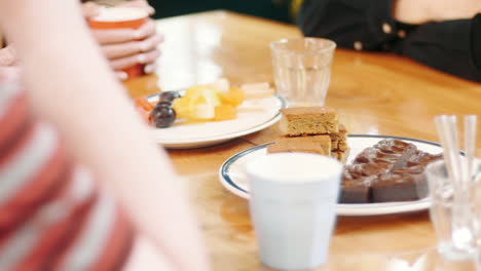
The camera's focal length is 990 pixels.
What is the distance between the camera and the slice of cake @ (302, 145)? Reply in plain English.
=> Roughly 96.6 centimetres from the viewpoint.
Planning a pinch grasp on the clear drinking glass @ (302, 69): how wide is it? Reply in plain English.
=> Approximately 7.5 centimetres.
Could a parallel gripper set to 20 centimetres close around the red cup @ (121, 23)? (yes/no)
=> Yes
